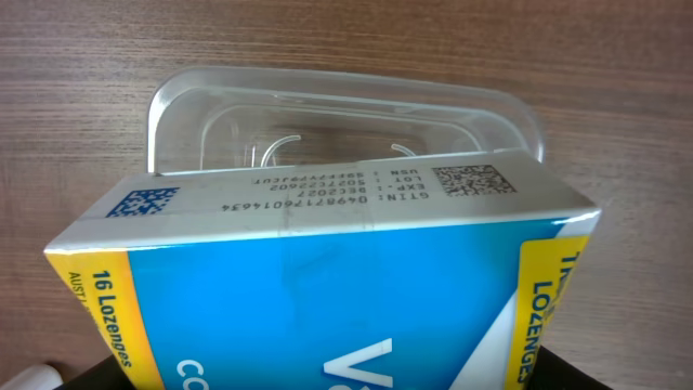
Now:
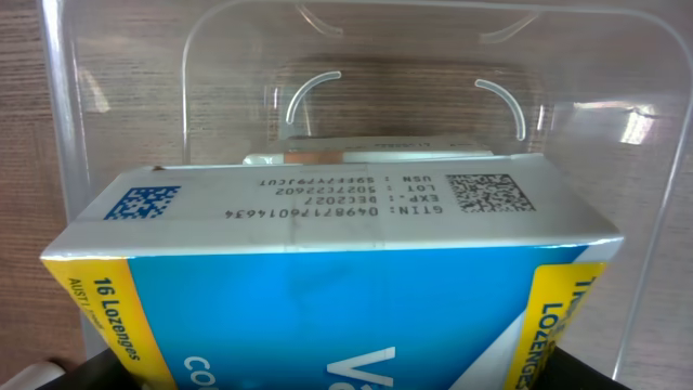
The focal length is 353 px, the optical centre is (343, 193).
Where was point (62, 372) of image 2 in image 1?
[57, 373]
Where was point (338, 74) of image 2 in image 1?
[298, 137]
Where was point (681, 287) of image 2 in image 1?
hidden
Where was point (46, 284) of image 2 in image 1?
[51, 295]
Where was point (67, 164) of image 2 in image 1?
[84, 196]
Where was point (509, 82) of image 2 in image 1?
[413, 146]
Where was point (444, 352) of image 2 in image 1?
moved
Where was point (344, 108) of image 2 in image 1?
[302, 160]
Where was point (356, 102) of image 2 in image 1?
[310, 156]
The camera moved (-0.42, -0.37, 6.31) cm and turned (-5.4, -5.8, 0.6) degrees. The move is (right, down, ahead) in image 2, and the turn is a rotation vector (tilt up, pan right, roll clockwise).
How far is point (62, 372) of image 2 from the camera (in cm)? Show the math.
Match in image 1: (57, 373)
Lens distortion: small
With the camera's turn undone = (57, 373) rotated by (5.4, 5.8, -0.6) degrees = (123, 325)
Parallax in x = 123 - 62 = 61 px
Pixels from centre = 123 - 343 = -220 px
Depth = (focal length * move right - pixels from centre * move ahead) / parallax = (353 * (-0.42) - (-220) * 6.31) / 61 = (-148.26 - (-1388.2)) / 61 = 1239.94 / 61 = 20.3 cm
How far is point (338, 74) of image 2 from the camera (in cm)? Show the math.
Match in image 1: (298, 137)
Lens distortion: small
With the camera's turn undone = (298, 137) rotated by (5.4, 5.8, -0.6) degrees = (333, 103)
Parallax in y = 103 - 74 = 29 px
Pixels from centre = 103 - 193 = -90 px
Depth = (focal length * move down - pixels from centre * move ahead) / parallax = (353 * (-0.37) - (-90) * 6.31) / 29 = (-130.61 - (-567.9)) / 29 = 437.29 / 29 = 15.1 cm
